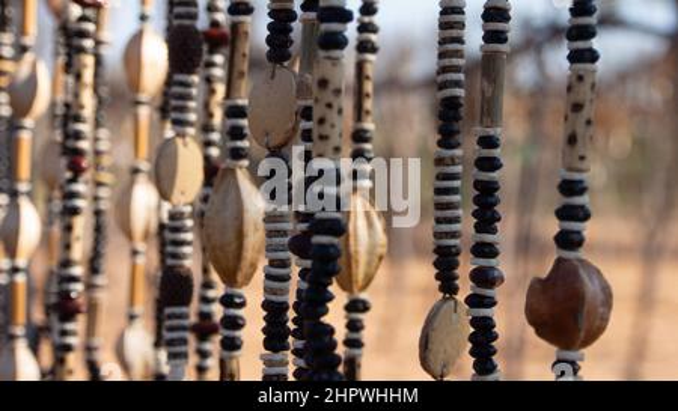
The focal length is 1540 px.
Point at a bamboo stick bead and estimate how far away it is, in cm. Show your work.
Pixel: (329, 107)
Edge pixels: (327, 157), (330, 59)
Size in pixels = sqrt((330 - 327)**2 + (157 - 59)**2) = 98 px
Real size ~ 2.4 cm
Depth = focal length * real size / size in pixels = 1540 * 2.4 / 98 = 37.7 cm
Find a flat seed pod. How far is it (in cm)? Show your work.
Pixel: (234, 228)
Edge pixels: (234, 169), (235, 288)
Size in pixels = sqrt((235 - 234)**2 + (288 - 169)**2) = 119 px
Real size ~ 3.2 cm
Depth = focal length * real size / size in pixels = 1540 * 3.2 / 119 = 41.4 cm
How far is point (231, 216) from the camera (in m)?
0.414
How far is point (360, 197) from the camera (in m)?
0.403
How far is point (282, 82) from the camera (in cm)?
41.2
